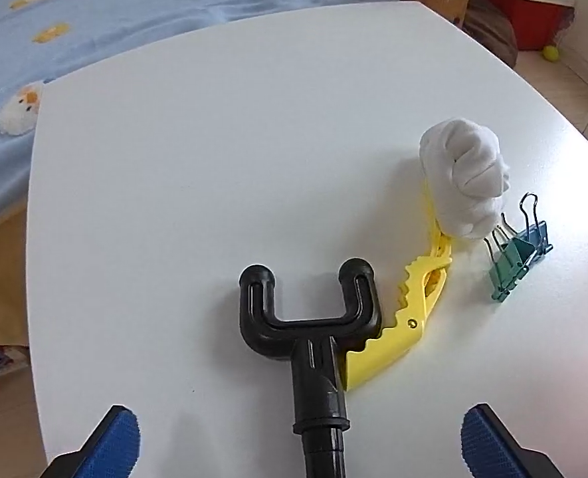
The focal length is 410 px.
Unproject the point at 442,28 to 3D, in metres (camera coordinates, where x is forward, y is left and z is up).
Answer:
(0.302, -0.124, 0.185)

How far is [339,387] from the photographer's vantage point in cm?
12.3

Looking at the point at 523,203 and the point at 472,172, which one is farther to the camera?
the point at 523,203

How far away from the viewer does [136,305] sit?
0.509 feet

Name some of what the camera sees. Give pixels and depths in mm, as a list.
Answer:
- black Y-shaped fitting (306, 356): 129 mm
- white table (197, 169): 198 mm
- yellow clip (405, 317): 137 mm

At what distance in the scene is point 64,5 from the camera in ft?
2.01

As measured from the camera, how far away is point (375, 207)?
182 millimetres

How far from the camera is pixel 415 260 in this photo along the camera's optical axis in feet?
0.49

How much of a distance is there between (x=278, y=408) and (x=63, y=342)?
9.3 centimetres

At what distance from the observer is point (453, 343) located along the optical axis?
0.14 m

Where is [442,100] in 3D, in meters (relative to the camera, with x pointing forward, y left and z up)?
(0.235, -0.091, 0.089)

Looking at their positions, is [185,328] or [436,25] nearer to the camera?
[185,328]

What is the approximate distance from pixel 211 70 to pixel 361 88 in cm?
9.8

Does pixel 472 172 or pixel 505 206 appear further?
pixel 505 206

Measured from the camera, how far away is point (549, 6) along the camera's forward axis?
1091mm

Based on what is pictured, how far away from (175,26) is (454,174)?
0.36 metres

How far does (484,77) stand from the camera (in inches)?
10.13

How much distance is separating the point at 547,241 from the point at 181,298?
0.545 ft
